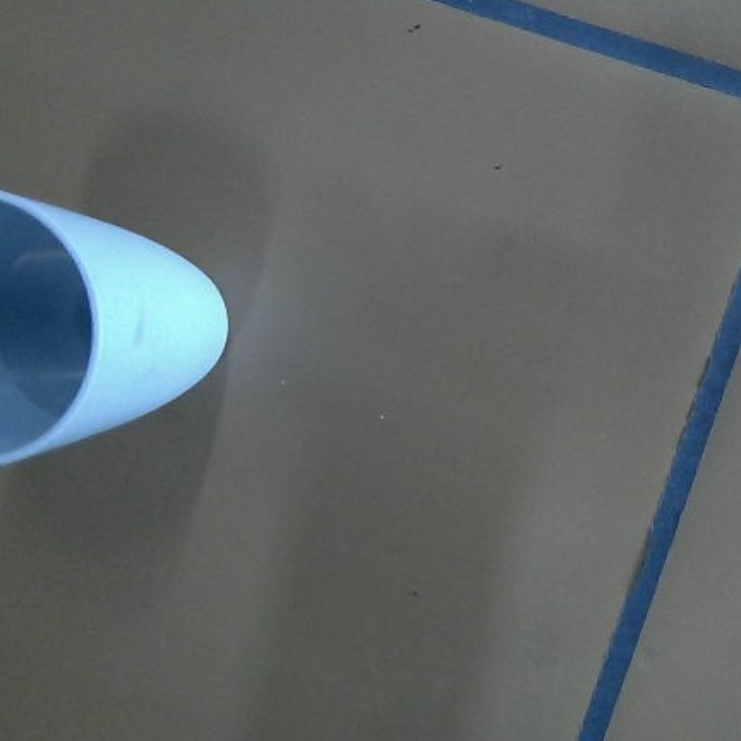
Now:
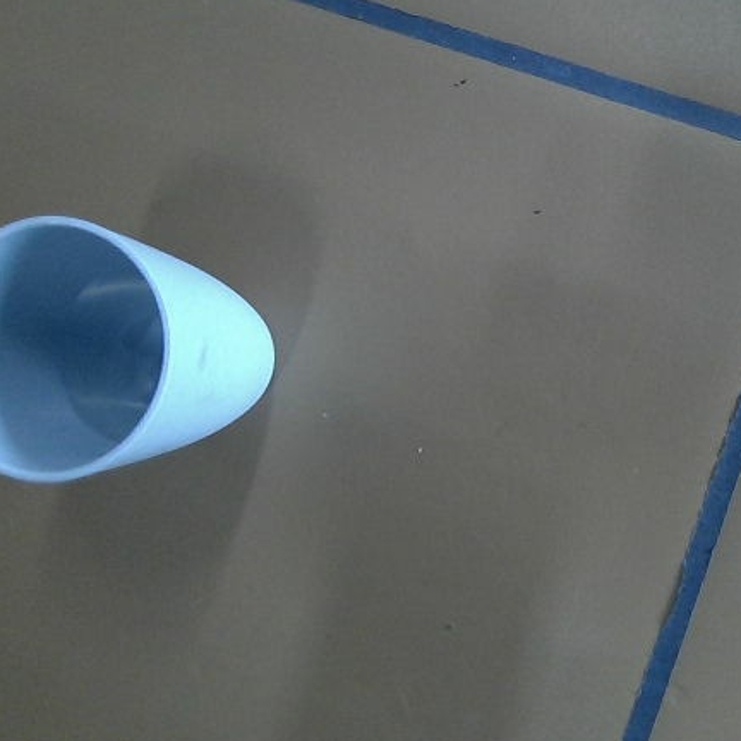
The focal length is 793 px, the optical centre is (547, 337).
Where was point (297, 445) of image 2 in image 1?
[255, 413]
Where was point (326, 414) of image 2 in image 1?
[284, 381]
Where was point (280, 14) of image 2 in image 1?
out of view
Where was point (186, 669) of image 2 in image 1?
[151, 639]
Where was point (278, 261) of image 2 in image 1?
[227, 222]
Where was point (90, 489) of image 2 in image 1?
[44, 461]
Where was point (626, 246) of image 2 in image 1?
[592, 203]
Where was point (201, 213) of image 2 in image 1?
[144, 172]
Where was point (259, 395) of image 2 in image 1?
[212, 365]
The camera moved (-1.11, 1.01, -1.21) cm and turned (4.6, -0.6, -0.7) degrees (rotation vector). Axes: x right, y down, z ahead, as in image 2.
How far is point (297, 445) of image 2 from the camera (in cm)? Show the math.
Same point in image 1: (255, 413)
Lens distortion: small
Corrected for the turn = (255, 413) rotated by (-4.6, 0.6, 0.7) degrees = (260, 474)
Parallax in x = 260 − 297 = -37 px
Pixels from centre = 260 − 547 = -287 px
Depth = (focal length × move right − pixels from centre × move ahead) / parallax = (793 × (-1.11) − (-287) × (-1.21)) / (-37) = (-880.23 − 347.27) / (-37) = -1227.5 / (-37) = 33.2 cm
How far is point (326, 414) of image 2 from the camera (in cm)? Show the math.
Same point in image 1: (284, 381)
Lens distortion: small
Corrected for the turn = (284, 381) rotated by (-4.6, 0.6, 0.7) degrees = (290, 442)
Parallax in x = 290 − 326 = -36 px
Pixels from centre = 290 − 547 = -257 px
Depth = (focal length × move right − pixels from centre × move ahead) / parallax = (793 × (-1.11) − (-257) × (-1.21)) / (-36) = (-880.23 − 310.97) / (-36) = -1191.2 / (-36) = 33.1 cm
